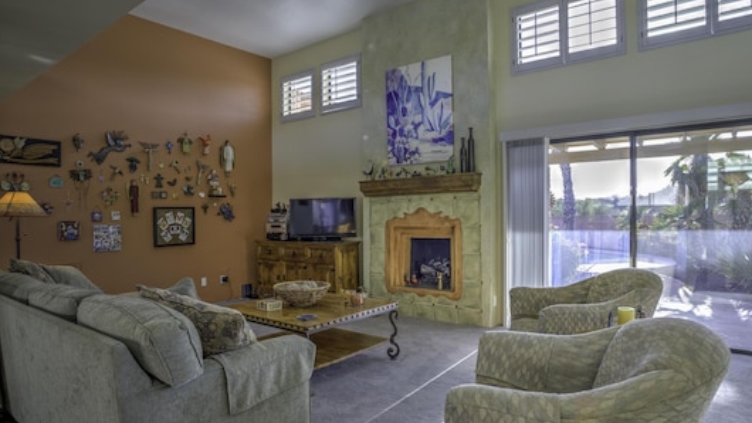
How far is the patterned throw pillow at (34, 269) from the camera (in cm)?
299.8
